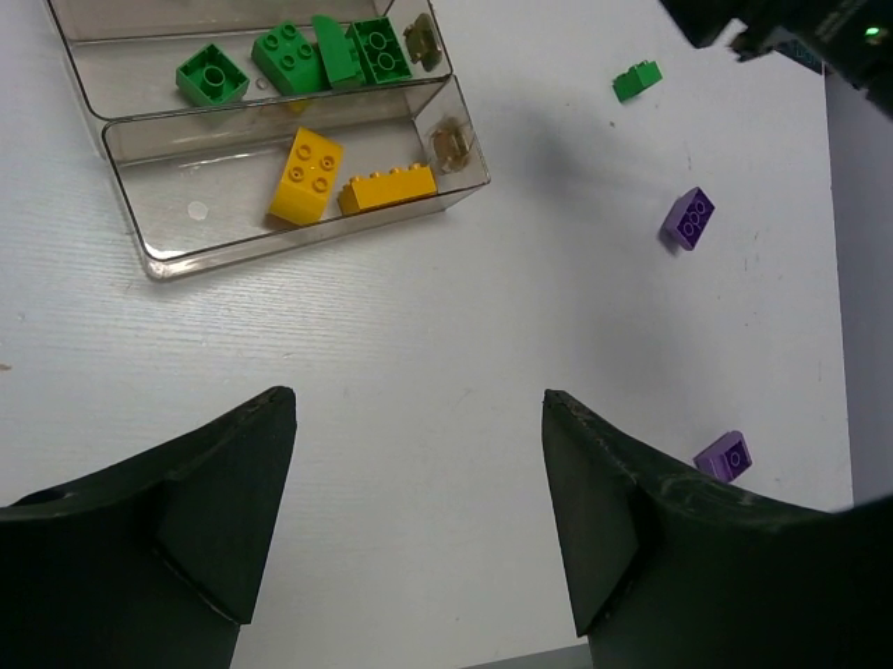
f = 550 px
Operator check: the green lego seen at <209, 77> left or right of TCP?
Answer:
Left
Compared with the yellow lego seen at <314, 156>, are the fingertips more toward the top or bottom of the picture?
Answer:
Bottom
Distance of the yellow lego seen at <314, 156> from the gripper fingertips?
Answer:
Around 25.7cm
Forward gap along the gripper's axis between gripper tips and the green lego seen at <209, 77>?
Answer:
Around 27.6cm
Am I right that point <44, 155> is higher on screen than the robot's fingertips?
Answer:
Yes
